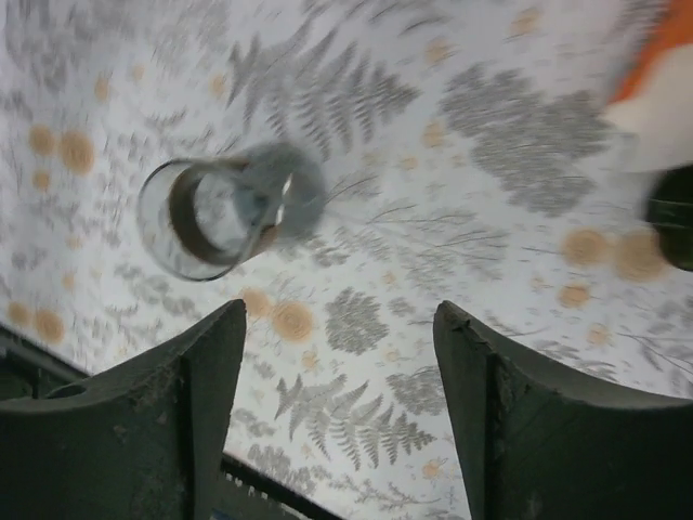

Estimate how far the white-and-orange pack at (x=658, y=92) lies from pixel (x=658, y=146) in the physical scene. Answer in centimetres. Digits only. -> 4
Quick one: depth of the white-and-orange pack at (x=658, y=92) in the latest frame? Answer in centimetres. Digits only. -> 28
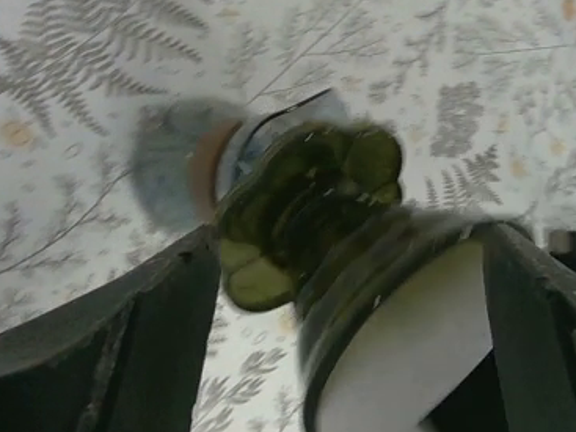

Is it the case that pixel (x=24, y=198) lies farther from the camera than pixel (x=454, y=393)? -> Yes.
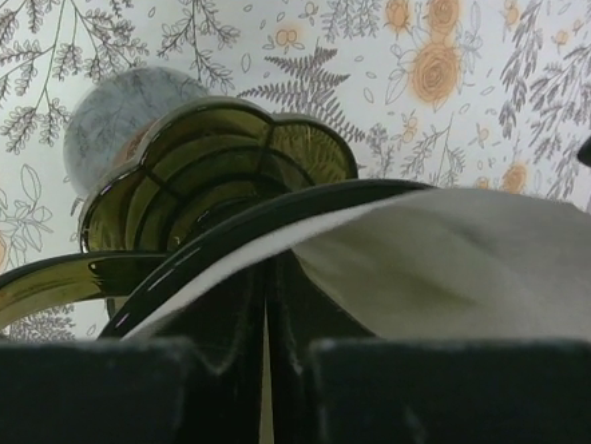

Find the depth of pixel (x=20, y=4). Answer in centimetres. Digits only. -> 23
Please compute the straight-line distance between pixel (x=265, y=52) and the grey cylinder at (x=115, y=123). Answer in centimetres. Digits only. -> 9
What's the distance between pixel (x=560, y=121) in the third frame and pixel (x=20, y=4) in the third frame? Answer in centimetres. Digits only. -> 42
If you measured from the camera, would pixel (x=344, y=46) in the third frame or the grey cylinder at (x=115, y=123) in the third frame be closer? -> grey cylinder at (x=115, y=123) in the third frame
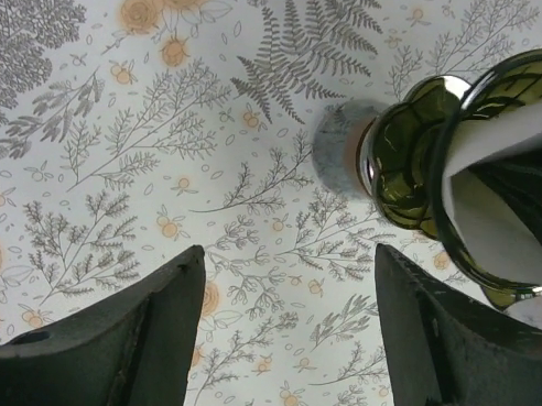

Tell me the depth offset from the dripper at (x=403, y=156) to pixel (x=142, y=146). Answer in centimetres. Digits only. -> 13
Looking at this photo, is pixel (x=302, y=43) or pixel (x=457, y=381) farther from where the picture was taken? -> pixel (x=302, y=43)
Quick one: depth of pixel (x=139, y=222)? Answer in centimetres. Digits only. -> 37
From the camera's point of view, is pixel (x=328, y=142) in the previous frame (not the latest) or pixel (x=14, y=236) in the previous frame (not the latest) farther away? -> pixel (x=14, y=236) in the previous frame (not the latest)
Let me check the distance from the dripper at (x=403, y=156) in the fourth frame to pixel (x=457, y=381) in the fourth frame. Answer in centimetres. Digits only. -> 17
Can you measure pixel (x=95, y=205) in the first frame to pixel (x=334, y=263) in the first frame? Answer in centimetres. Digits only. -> 24
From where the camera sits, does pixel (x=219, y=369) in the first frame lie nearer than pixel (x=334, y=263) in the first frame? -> Yes.
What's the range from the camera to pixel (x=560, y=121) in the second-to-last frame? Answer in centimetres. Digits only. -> 45
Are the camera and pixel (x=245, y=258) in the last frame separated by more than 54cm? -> No.
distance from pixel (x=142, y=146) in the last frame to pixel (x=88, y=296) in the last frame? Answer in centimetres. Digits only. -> 14
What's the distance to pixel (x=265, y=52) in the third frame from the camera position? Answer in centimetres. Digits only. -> 30
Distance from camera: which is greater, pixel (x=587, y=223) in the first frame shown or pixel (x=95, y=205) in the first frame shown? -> pixel (x=95, y=205) in the first frame shown
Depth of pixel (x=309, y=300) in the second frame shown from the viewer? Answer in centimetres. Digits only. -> 21
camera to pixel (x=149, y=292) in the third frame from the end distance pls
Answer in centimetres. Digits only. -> 10
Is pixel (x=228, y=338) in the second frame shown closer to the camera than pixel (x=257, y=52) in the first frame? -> No.
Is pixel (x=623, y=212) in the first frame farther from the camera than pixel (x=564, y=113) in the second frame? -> No.
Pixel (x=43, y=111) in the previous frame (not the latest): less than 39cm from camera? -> Yes.
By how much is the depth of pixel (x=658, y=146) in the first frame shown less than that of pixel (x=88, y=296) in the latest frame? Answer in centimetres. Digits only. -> 9
